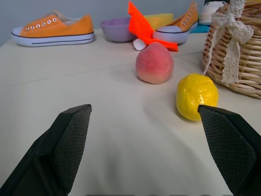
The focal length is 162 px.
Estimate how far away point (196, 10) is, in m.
0.522
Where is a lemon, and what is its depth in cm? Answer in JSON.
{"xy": [196, 97], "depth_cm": 18.6}
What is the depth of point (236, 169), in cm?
6.6
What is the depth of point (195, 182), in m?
0.142
